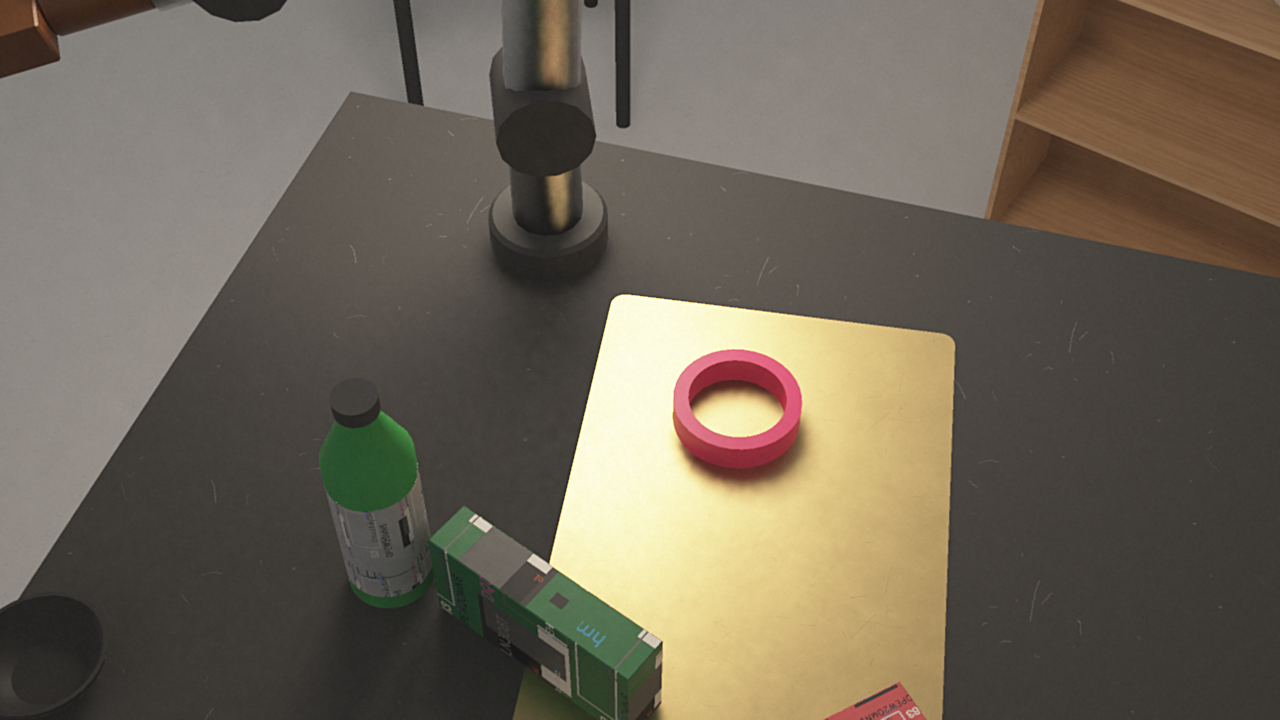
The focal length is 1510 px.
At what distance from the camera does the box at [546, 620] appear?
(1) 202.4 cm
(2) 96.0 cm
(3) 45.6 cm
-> (2) 96.0 cm
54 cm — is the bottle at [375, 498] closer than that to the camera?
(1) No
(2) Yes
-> (1) No
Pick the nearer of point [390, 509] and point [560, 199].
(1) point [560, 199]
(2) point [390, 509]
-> (2) point [390, 509]
